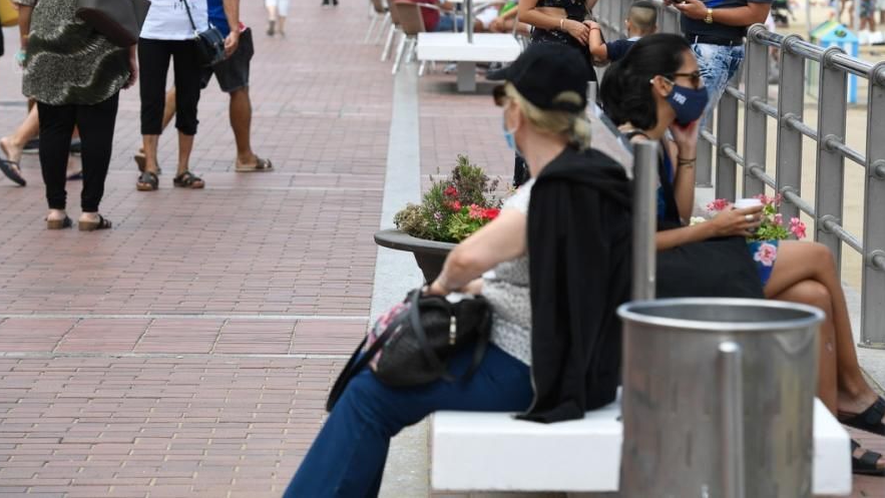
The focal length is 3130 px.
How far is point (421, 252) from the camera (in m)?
10.153
